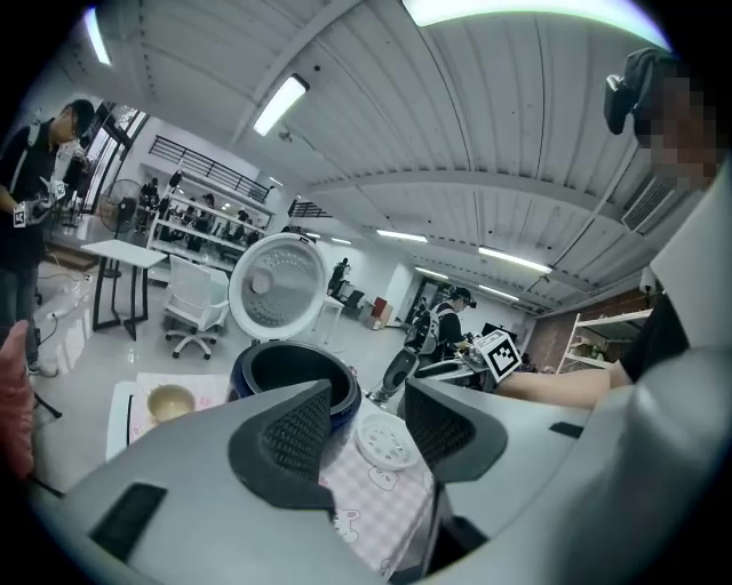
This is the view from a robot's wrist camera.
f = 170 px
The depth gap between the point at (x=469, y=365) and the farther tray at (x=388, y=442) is 0.17 meters.
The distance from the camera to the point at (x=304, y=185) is 3.34 meters.
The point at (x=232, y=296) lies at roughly 0.30 meters from the camera.
